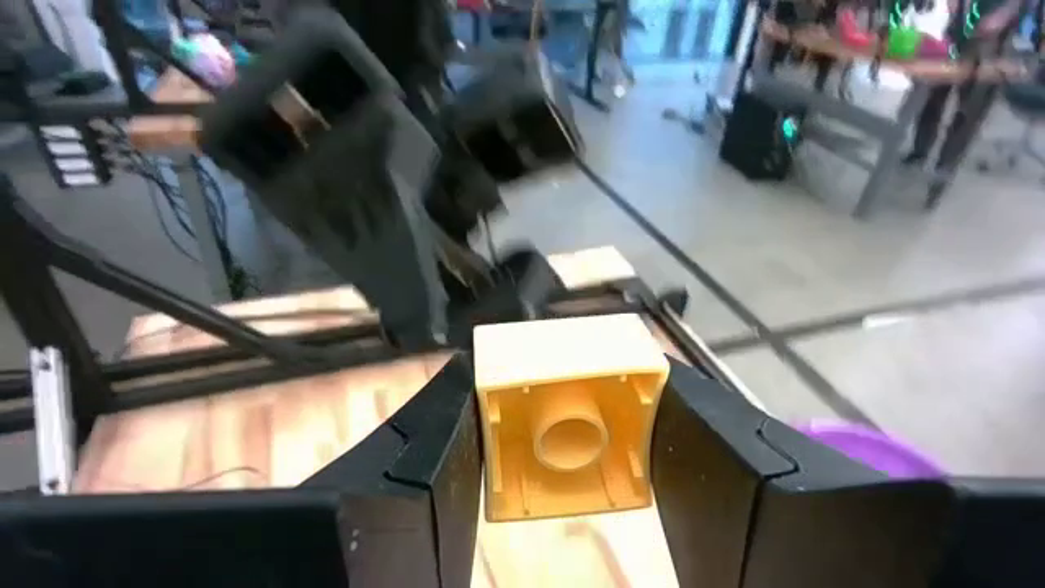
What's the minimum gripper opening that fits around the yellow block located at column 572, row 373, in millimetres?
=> 30 mm.
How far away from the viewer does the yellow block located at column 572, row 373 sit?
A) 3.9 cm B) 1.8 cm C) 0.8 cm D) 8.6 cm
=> D
